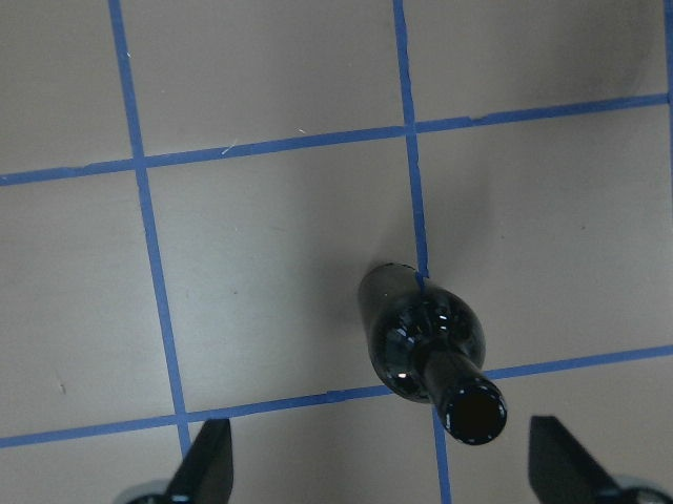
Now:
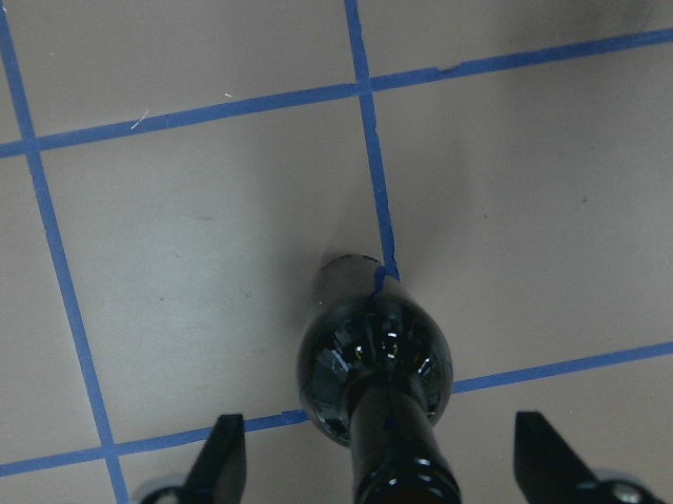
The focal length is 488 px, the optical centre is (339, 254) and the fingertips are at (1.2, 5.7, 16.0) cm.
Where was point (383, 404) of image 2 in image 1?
[445, 359]
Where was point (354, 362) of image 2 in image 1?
[417, 335]
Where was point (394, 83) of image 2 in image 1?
[434, 127]
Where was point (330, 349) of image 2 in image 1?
[397, 328]
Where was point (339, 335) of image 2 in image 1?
[403, 318]
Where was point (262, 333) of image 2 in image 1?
[315, 324]
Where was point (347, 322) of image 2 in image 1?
[408, 309]
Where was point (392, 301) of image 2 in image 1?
[441, 294]
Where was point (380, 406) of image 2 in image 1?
[443, 360]
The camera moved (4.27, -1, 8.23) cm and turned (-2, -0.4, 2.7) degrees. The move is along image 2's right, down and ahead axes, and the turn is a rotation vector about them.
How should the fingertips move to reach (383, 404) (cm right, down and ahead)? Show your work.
Match in image 1: (445, 359)
Lens distortion: small
With the camera's turn undone = (445, 359) rotated by (2, 0.4, -2.7) degrees = (452, 336)
Parallax in x = 452 − 383 = 69 px
Pixels from centre = 452 − 339 = 113 px
Depth = (focal length × move right − pixels from centre × move ahead) / parallax = (488 × 4.27 − 113 × 8.23) / 69 = (2083.76 − 929.99) / 69 = 1153.77 / 69 = 16.7 cm
Right of the camera = (x − centre x) × depth / focal length = (383 − 339) × 16.7 / 488 = 1.5 cm
Down from the camera = (y − centre y) × depth / focal length = (404 − 254) × 16.7 / 488 = 5.1 cm
Offset = (right, down, depth) − fingertips = (1.5, 5.1, 16.7) − (1.2, 5.7, 16.0) = (0.3, -0.6, 0.7) cm
Is that point where the fingertips would close? maybe
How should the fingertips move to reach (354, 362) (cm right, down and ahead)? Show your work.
Match in image 1: (417, 335)
Lens distortion: small
With the camera's turn undone = (417, 335) rotated by (2, 0.4, -2.7) degrees = (423, 314)
Parallax in x = 423 − 354 = 69 px
Pixels from centre = 423 − 339 = 84 px
Depth = (focal length × move right − pixels from centre × move ahead) / parallax = (488 × 4.27 − 84 × 8.23) / 69 = (2083.76 − 691.32) / 69 = 1392.44 / 69 = 20.2 cm
Right of the camera = (x − centre x) × depth / focal length = (354 − 339) × 20.2 / 488 = 0.6 cm
Down from the camera = (y − centre y) × depth / focal length = (362 − 254) × 20.2 / 488 = 4.5 cm
Offset = (right, down, depth) − fingertips = (0.6, 4.5, 20.2) − (1.2, 5.7, 16.0) = (-0.6, -1.2, 4.2) cm
Is that point where the fingertips would close? no
